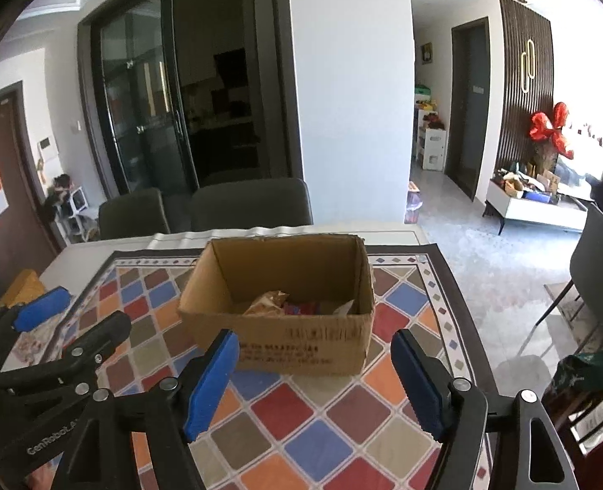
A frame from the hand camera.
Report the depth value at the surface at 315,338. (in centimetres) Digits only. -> 27.1
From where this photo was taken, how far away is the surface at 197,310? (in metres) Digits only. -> 0.326
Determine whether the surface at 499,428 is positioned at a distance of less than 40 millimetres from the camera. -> no
